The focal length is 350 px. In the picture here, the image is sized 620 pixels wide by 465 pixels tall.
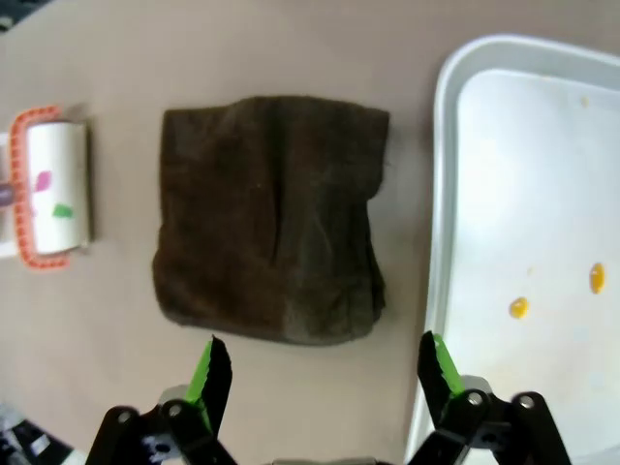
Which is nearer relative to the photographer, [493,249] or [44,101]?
[493,249]

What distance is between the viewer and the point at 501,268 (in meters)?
0.21

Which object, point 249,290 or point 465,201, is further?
point 249,290

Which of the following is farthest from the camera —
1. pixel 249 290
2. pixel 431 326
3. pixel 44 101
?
pixel 44 101

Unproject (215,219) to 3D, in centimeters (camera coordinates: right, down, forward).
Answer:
(-6.4, -1.3, 23.4)

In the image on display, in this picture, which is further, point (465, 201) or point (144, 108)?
point (144, 108)

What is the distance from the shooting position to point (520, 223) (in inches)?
7.90

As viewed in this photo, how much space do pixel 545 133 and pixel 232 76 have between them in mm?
216

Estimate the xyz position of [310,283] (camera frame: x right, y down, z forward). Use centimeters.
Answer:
(0.0, 2.7, 21.6)

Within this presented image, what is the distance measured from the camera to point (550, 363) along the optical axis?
21.1cm

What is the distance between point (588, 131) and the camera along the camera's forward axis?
0.580ft

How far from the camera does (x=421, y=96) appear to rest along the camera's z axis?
203 mm

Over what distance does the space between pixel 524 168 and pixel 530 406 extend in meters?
0.17

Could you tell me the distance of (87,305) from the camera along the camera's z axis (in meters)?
0.30

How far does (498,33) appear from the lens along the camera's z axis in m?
0.18

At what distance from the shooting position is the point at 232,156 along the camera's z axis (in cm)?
21.9

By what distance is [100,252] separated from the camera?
28.4 centimetres

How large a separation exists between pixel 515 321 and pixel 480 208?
0.08 meters

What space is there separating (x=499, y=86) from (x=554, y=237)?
4.16 inches

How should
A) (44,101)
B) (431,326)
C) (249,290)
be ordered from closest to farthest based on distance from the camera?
1. (431,326)
2. (249,290)
3. (44,101)

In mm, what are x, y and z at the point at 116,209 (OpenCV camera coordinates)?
(-165, -25, 271)

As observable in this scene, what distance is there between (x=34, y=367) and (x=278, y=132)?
0.47m

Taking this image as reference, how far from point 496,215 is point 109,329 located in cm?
34.5
